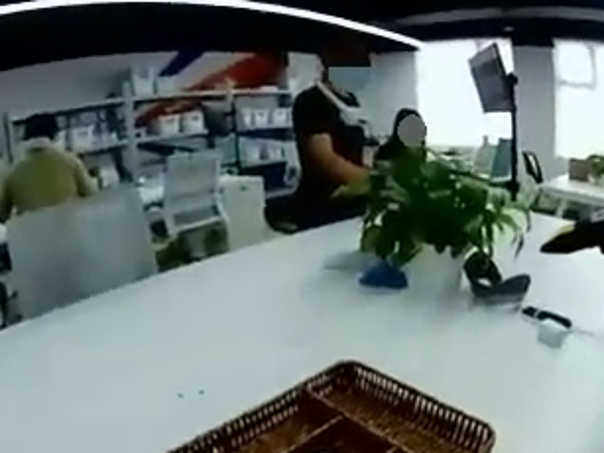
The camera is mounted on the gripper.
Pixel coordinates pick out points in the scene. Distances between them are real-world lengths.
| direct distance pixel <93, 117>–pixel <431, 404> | 560.4 centimeters. |
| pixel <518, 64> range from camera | 481.9 centimeters. |
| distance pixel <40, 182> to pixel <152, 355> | 185.6 centimeters. |
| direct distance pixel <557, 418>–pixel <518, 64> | 565.9 centimeters. |
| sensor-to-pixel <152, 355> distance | 71.1 centimeters. |
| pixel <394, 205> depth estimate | 85.7 centimeters. |
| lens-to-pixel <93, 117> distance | 493.9 centimeters. |
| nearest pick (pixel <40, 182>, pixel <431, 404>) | Pixel <431, 404>. |
